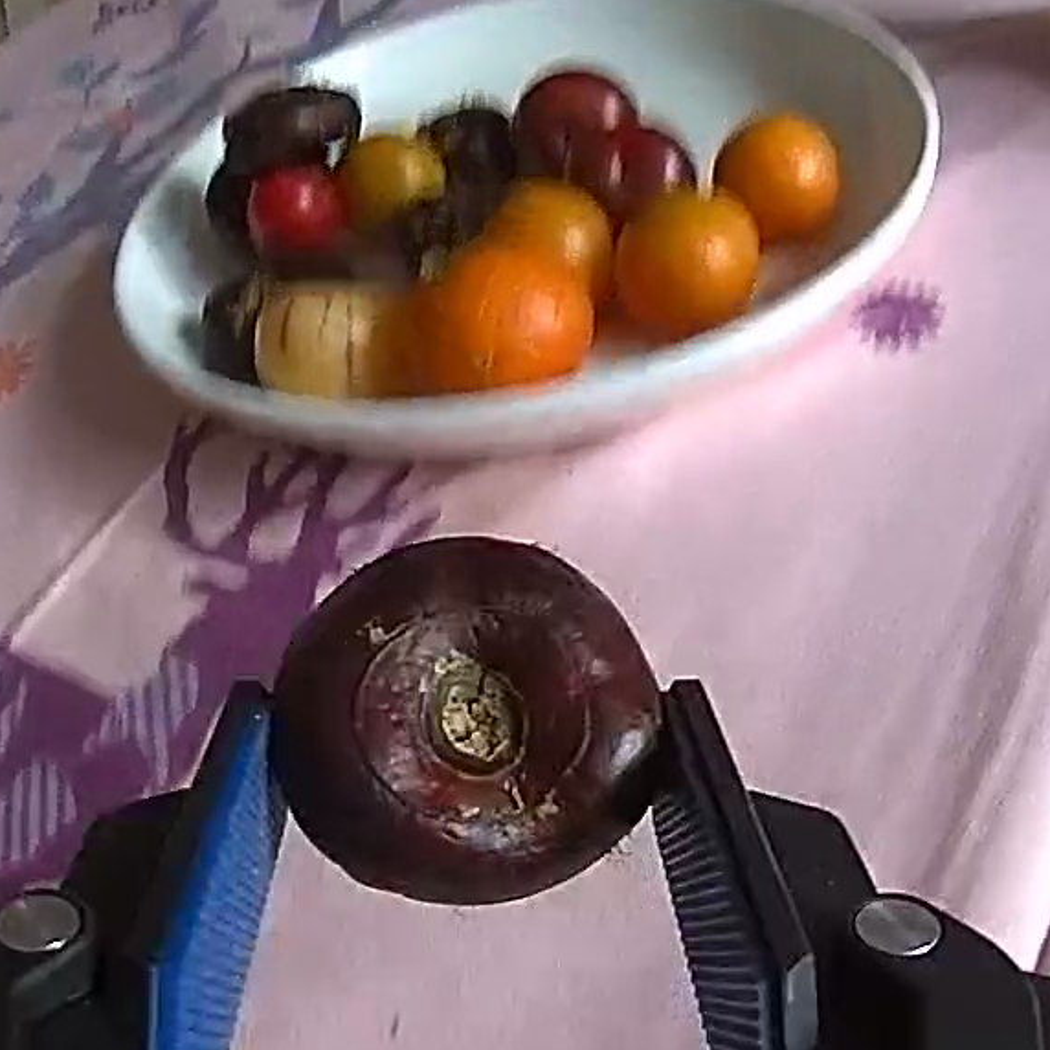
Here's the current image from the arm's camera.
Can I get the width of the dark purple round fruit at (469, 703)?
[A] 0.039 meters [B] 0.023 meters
[A] 0.039 meters
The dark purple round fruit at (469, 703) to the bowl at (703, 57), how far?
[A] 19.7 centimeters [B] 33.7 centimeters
[B] 33.7 centimeters
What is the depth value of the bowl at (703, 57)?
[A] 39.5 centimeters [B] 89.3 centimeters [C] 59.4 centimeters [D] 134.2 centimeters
[A] 39.5 centimeters
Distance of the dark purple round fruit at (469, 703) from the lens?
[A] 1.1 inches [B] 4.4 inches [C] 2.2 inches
[B] 4.4 inches
